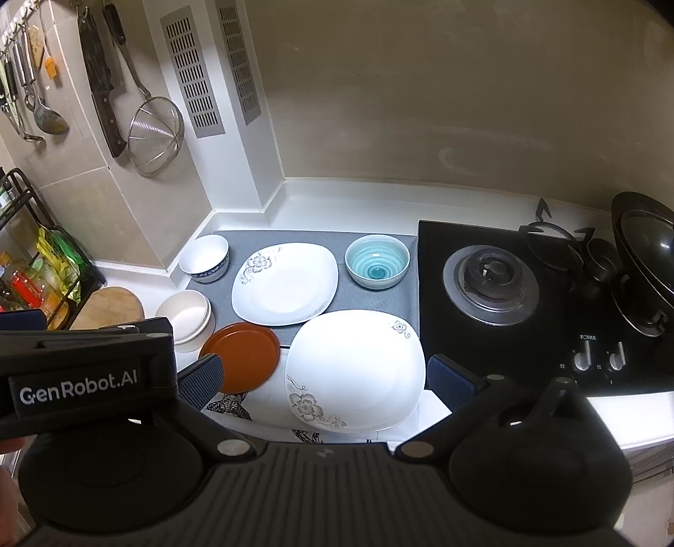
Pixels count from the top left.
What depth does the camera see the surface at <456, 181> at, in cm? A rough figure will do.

69 centimeters.

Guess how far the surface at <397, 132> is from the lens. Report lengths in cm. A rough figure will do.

64 centimeters.

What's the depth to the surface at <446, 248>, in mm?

634 millimeters.

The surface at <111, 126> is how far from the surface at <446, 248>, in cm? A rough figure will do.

69 centimeters.

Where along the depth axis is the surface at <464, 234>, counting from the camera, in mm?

657 millimeters.

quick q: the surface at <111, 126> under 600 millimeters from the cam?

Yes.

